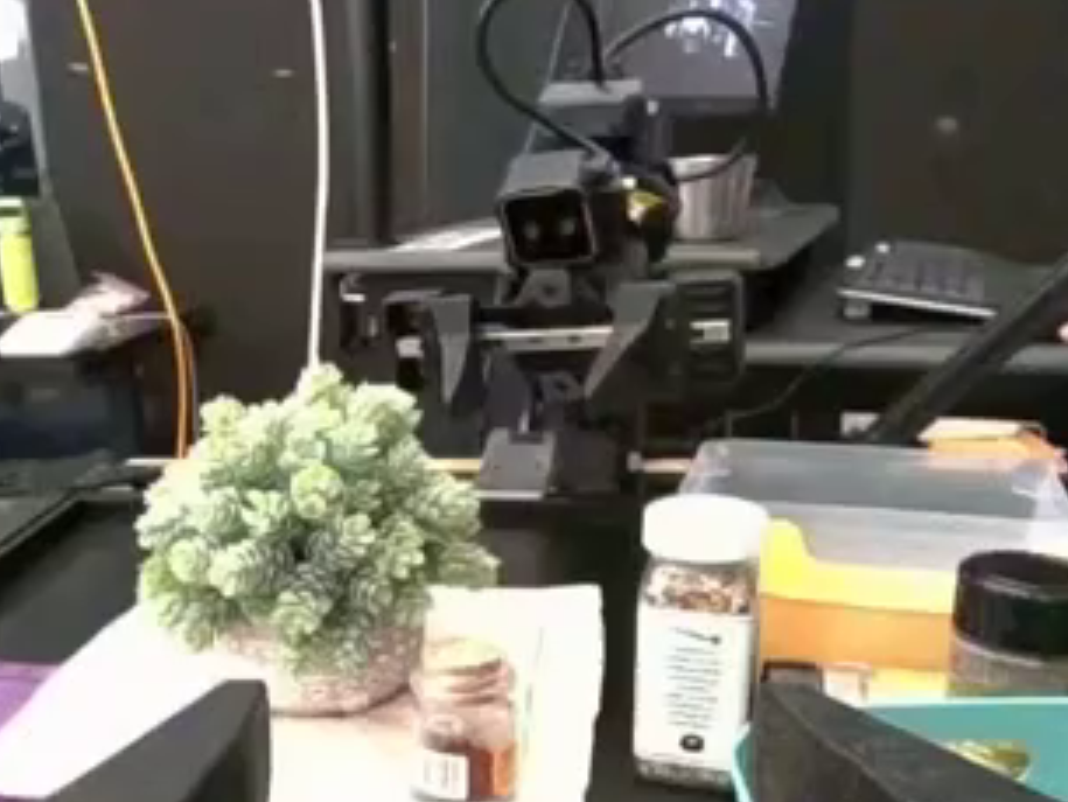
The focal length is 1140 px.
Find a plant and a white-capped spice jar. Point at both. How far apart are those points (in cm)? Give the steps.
Plant: at (309, 527), depth ~ 43.7 cm
White-capped spice jar: at (691, 646), depth ~ 42.3 cm
Difference across the image ~ 15.0 cm
Depth difference = 43.7 - 42.3 = 1.4 cm
Distance = sqrt(difference across the image**2 + depth difference**2) = sqrt(15.0**2 + 1.4**2) = 15.1 cm
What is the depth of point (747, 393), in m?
1.002
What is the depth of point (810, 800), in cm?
8.8
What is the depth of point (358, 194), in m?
1.218
